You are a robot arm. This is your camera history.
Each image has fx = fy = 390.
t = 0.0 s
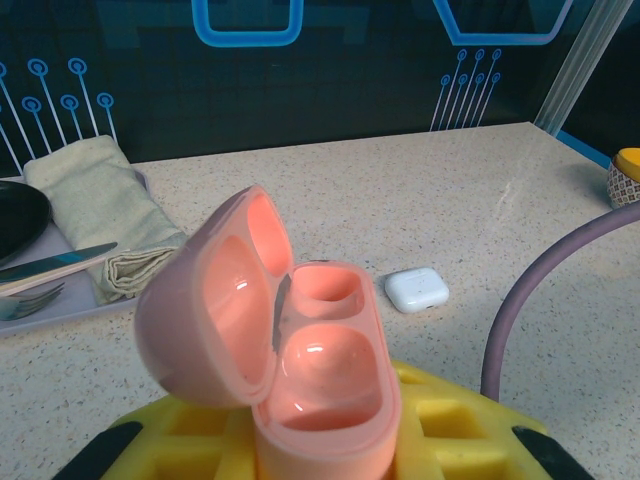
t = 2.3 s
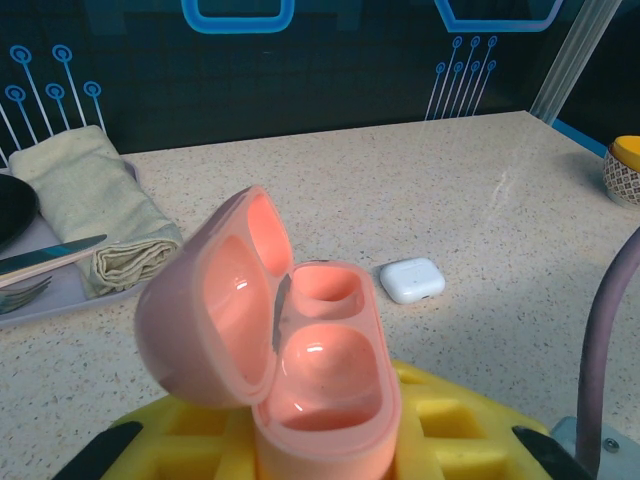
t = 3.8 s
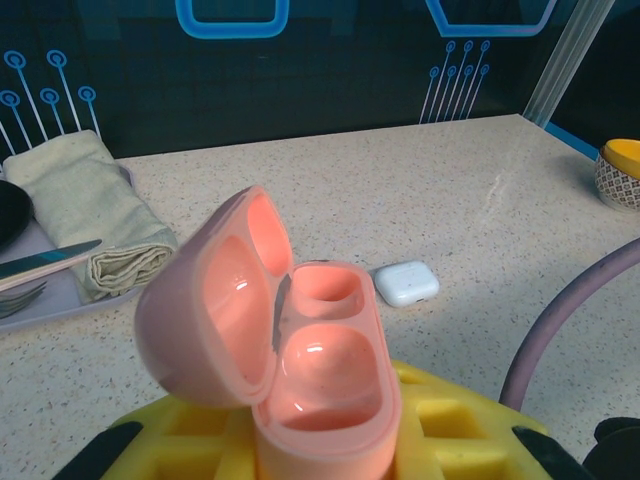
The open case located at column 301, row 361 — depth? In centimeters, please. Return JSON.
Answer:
{"result_cm": 6.7}
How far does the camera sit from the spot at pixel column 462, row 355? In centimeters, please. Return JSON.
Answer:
{"result_cm": 34.2}
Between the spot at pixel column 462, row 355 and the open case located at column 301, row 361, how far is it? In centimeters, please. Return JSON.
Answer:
{"result_cm": 31.4}
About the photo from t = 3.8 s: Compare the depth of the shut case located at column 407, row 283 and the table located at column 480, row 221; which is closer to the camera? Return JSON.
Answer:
{"result": "shut case"}
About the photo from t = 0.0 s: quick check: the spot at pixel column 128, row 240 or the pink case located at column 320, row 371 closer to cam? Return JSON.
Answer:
{"result": "pink case located at column 320, row 371"}
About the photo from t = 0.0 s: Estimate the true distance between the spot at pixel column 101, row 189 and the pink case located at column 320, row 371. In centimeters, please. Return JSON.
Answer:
{"result_cm": 42.9}
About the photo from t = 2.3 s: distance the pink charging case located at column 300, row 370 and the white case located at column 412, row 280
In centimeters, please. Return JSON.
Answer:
{"result_cm": 31.5}
